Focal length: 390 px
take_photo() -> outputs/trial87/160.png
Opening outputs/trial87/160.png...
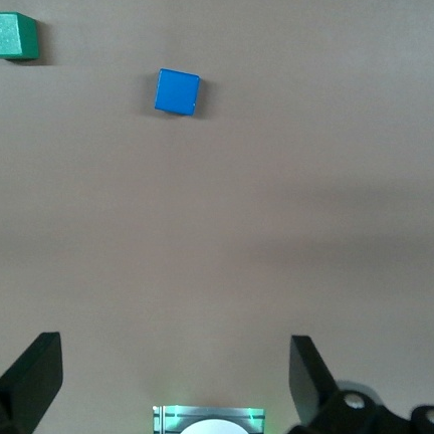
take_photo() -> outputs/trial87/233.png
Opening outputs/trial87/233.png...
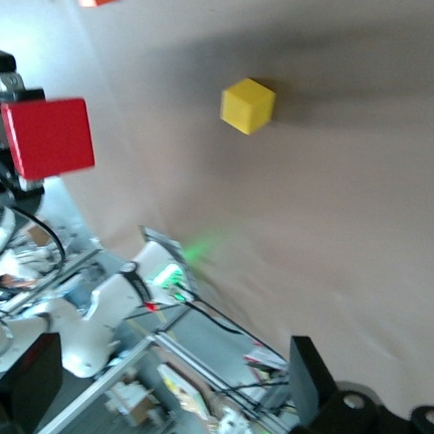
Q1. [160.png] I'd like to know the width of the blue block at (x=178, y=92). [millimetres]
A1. about 52 millimeters

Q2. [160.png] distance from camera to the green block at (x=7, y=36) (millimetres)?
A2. about 465 millimeters

